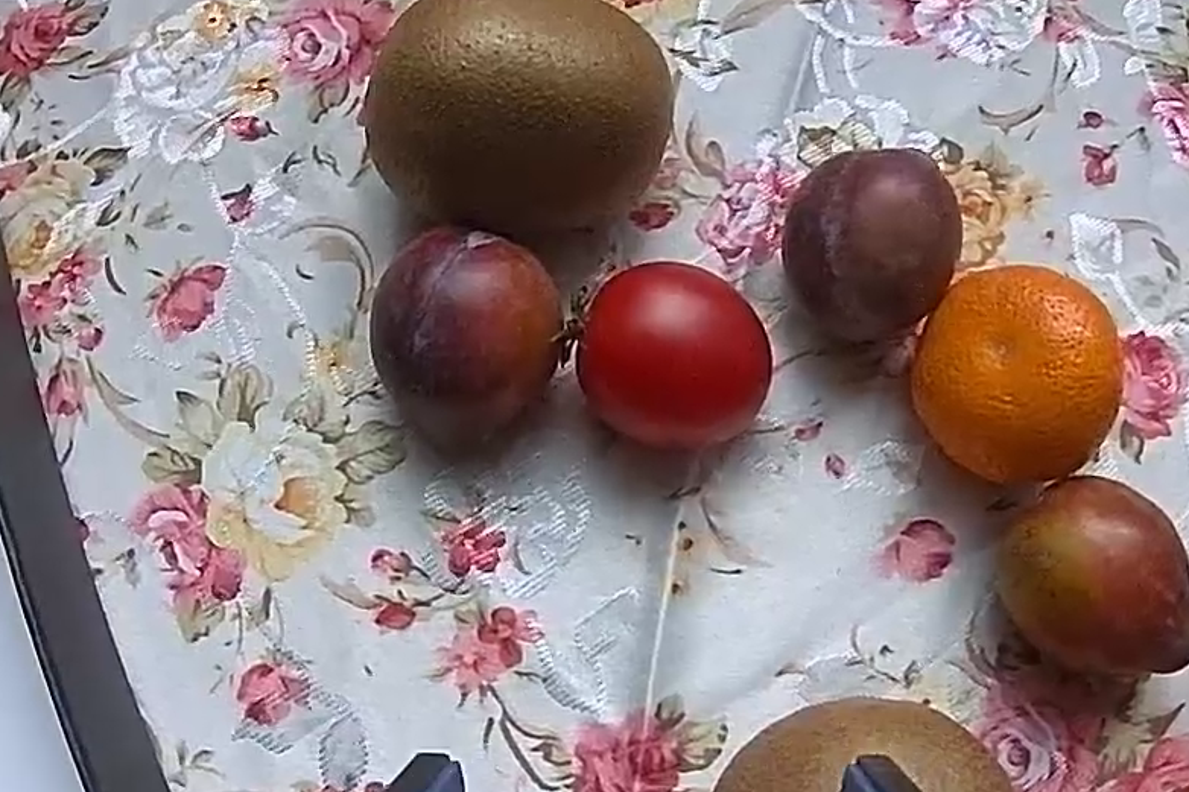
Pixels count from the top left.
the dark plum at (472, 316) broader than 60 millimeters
no

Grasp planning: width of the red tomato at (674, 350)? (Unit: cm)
~3.3 centimeters

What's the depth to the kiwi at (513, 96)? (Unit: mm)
~180 millimeters

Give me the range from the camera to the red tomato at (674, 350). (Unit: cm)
~18.8 centimeters

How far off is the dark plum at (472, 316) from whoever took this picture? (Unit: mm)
~183 millimeters

